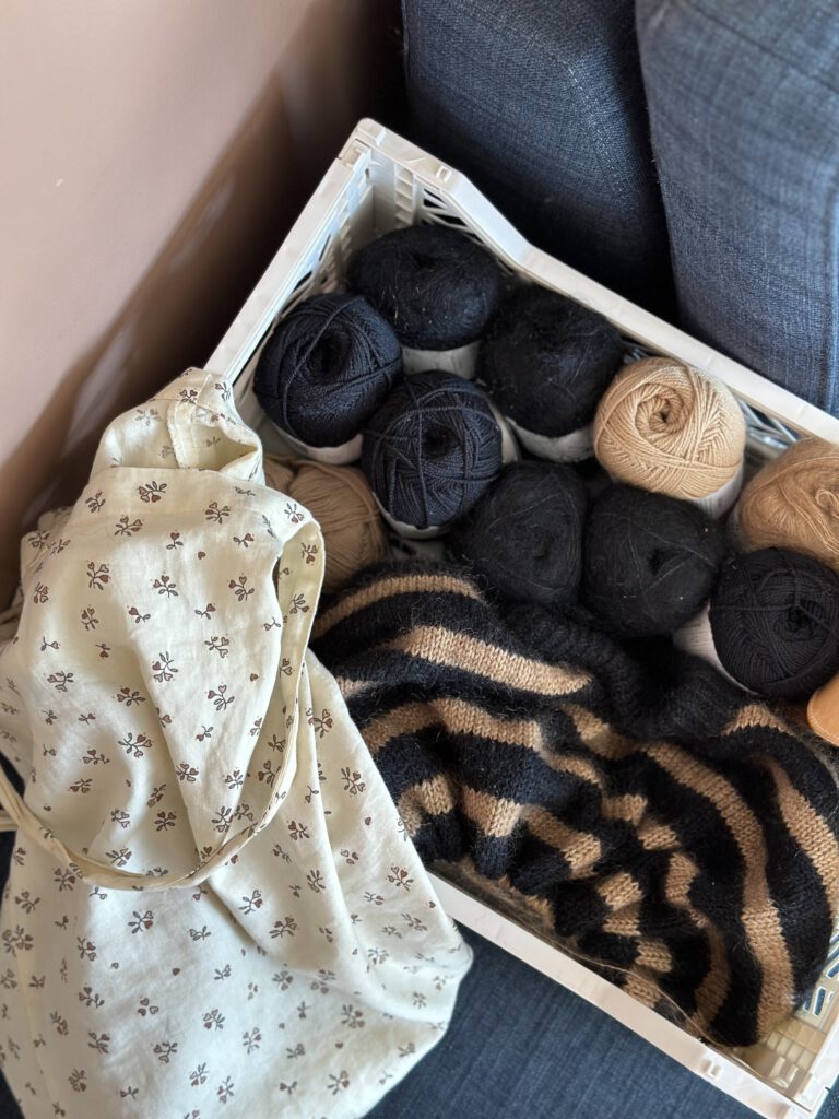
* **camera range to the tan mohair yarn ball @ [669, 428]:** 78.4 cm
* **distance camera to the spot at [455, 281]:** 79.7 cm
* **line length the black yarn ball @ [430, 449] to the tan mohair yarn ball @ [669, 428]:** 11.9 cm
